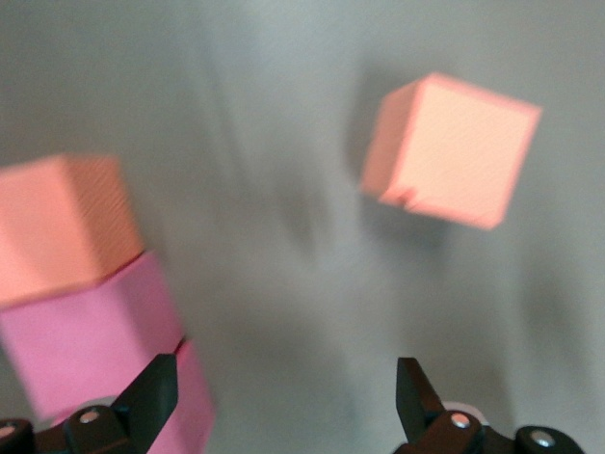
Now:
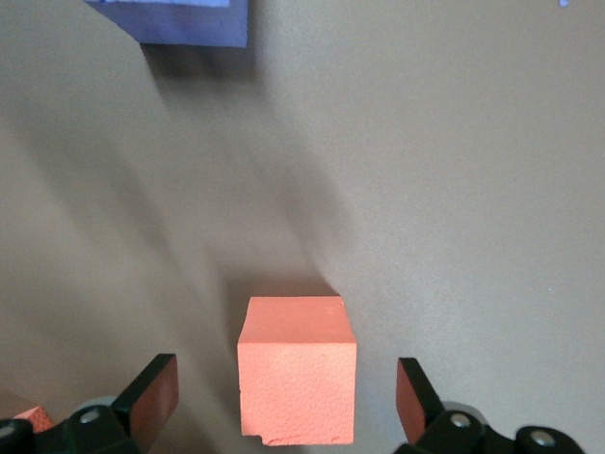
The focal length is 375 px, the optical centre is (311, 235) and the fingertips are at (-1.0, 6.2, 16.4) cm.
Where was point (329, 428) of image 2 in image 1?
[485, 198]
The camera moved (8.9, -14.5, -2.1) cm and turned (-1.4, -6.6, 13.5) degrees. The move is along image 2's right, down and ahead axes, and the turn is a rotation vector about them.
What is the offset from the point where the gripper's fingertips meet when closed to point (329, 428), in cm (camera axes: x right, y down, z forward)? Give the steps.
Same point in image 1: (485, 198)
Lens distortion: small
Corrected for the turn = (485, 198) rotated by (1.4, 6.6, -13.5) degrees = (525, 139)
Shift in y = 139 - 428 = -289 px
Pixels from centre = 139 - 235 = -96 px
Depth = (focal length * move down - pixels from centre * move ahead) / shift = (375 * (-14.5) - (-96) * (-2.1)) / (-289) = (-5437.5 - 201.6) / (-289) = -5639.1 / (-289) = 19.5 cm
Right of the camera = (x - centre x) * depth / focal length = (329 - 311) * 19.5 / 375 = 0.9 cm
Down from the camera = (y - centre y) * depth / focal length = (428 - 235) * 19.5 / 375 = 10.0 cm
Offset = (right, down, depth) - fingertips = (0.9, 10.0, 19.5) - (-1.0, 6.2, 16.4) = (1.9, 3.8, 3.1) cm
Between the fingers? no
